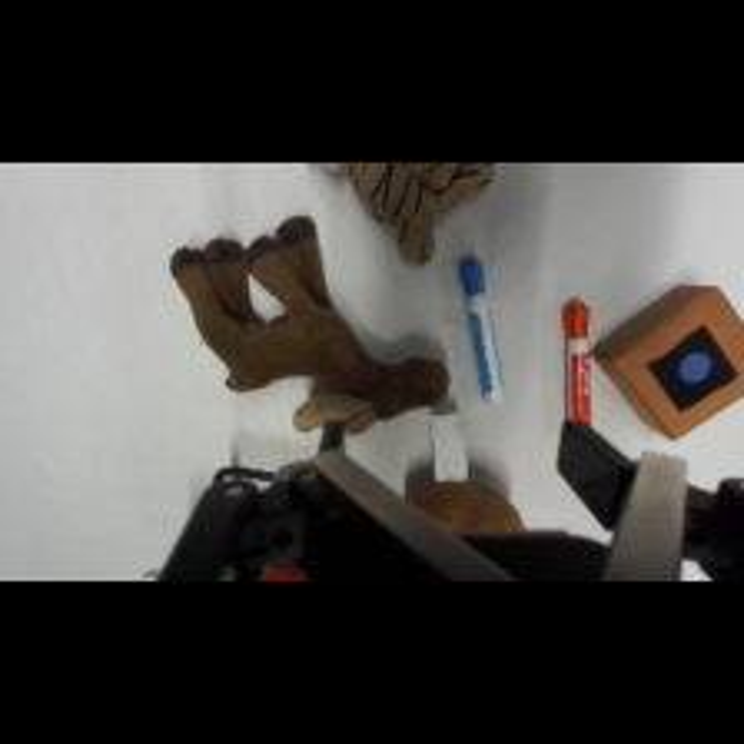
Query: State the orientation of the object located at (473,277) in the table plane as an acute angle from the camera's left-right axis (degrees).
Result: 77
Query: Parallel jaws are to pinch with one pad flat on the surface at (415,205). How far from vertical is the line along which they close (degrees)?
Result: 41
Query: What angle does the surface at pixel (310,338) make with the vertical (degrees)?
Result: 83
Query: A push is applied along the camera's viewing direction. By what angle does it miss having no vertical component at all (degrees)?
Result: 77
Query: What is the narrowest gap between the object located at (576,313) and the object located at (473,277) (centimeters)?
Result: 5.0
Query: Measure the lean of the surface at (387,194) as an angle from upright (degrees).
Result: 43
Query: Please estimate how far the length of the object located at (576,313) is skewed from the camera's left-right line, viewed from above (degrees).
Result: 84
